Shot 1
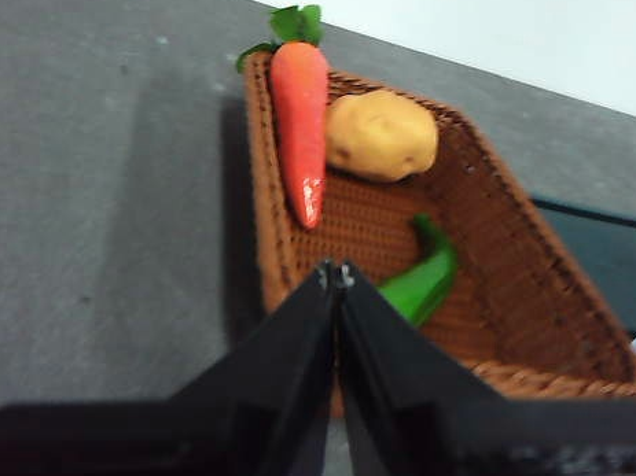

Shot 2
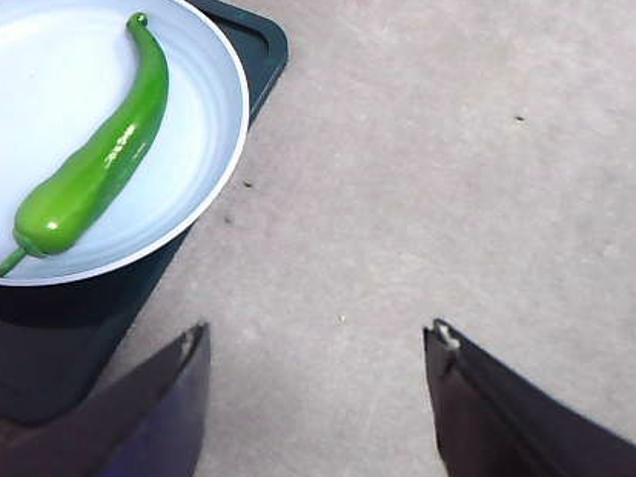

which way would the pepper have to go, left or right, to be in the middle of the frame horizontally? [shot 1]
left
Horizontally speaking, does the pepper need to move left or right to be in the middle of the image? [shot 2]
right
